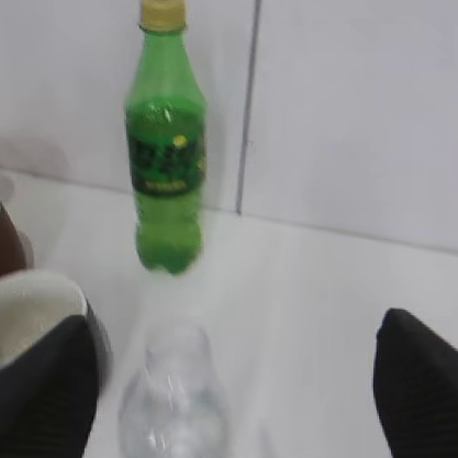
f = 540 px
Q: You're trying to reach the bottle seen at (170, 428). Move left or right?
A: left
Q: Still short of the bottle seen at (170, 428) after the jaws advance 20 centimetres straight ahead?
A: Nope
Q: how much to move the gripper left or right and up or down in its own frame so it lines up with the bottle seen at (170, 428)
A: Left by 2.8 centimetres and down by 9.5 centimetres
